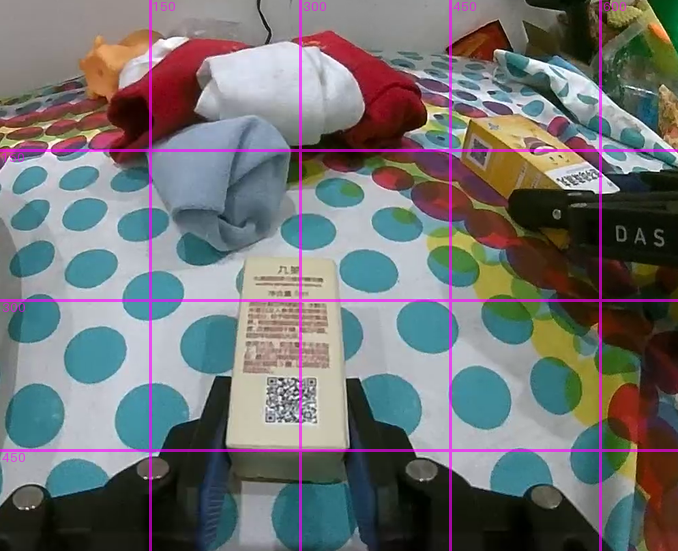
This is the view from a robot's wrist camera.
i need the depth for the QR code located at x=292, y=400 Around 9.8 cm
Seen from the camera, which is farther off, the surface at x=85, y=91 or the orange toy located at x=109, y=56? The surface at x=85, y=91
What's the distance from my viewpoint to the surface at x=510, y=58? Around 33.7 cm
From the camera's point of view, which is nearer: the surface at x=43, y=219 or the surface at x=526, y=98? The surface at x=43, y=219
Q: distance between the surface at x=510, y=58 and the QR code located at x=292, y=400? Around 37.9 cm
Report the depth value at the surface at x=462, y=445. Around 12.3 cm
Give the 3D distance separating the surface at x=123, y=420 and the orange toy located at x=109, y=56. Around 25.7 cm
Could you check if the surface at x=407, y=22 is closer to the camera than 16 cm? No
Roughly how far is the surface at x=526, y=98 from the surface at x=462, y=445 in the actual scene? Around 34.0 cm
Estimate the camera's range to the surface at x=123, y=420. Around 11.4 cm
